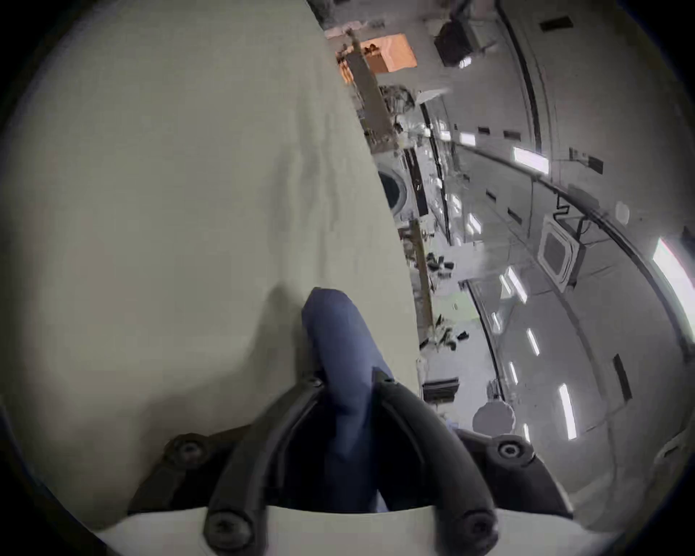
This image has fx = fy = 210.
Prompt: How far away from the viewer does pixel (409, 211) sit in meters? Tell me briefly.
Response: It's 1.58 m away.

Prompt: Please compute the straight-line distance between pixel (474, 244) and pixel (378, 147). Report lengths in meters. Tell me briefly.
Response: 6.74 m or so.

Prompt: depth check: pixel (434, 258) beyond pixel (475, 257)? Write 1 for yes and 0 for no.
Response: 0

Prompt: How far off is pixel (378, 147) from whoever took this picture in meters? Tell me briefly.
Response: The depth is 1.32 m.

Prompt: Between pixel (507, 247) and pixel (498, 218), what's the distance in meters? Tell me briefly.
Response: Just about 1.58 m.

